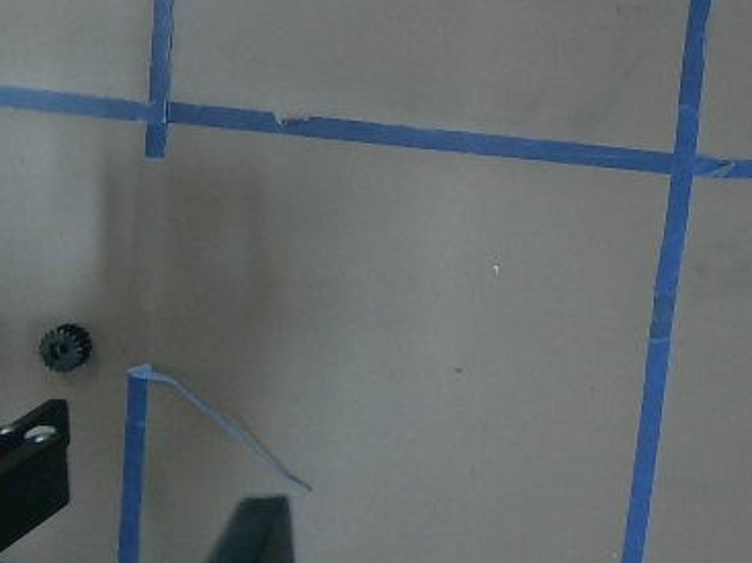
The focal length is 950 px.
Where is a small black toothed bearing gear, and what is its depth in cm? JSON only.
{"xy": [66, 344], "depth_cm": 45.2}
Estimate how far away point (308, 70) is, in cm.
44.1
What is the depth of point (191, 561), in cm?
47.1
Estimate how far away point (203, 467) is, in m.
0.47
